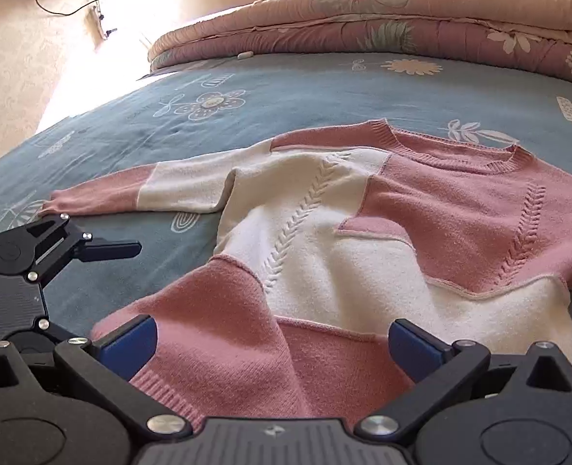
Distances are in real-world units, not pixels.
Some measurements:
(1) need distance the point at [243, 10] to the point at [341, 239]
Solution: The distance is about 112.0cm.
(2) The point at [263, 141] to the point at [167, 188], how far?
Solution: I get 15.2cm.
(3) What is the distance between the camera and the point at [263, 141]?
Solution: Roughly 50.6cm.
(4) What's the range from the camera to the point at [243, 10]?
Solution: 109.8cm or so.
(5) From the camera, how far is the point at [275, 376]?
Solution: I'd estimate 20.8cm.
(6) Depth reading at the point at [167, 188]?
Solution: About 45.3cm.
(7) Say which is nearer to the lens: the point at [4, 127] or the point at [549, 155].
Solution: the point at [549, 155]
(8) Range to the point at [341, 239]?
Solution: 32.7cm from the camera.
